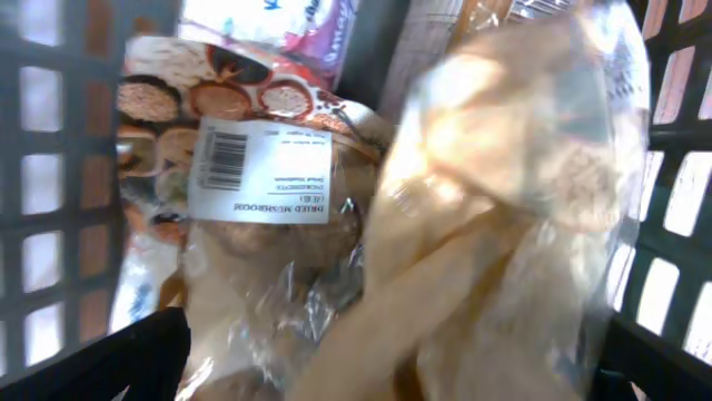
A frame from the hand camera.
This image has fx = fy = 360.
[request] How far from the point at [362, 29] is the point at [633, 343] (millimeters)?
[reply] approximately 173 mm
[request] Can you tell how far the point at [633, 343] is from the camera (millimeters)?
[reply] approximately 71 mm
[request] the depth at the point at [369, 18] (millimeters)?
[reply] approximately 185 mm
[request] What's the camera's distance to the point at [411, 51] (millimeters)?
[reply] approximately 175 mm
